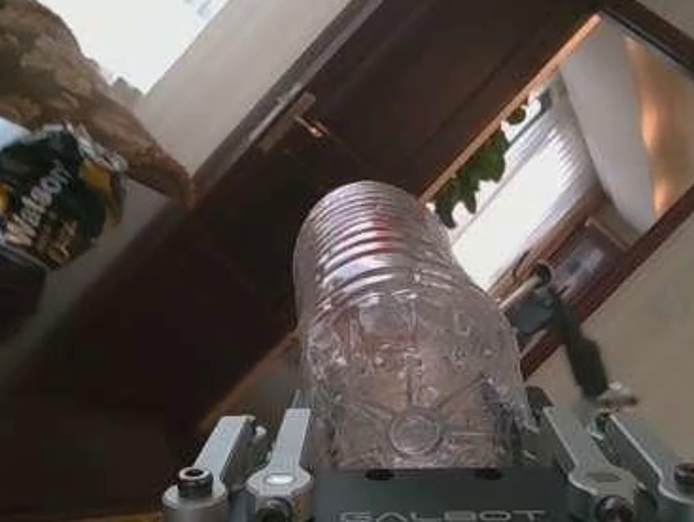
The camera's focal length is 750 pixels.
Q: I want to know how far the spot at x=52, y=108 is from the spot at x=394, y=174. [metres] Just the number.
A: 1.500
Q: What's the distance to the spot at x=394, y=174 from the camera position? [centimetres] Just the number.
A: 272.2
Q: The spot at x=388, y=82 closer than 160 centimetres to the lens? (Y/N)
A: N.
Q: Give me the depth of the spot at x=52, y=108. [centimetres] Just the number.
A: 141.0
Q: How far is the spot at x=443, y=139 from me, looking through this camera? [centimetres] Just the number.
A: 277.5
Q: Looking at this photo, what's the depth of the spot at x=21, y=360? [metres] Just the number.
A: 0.467
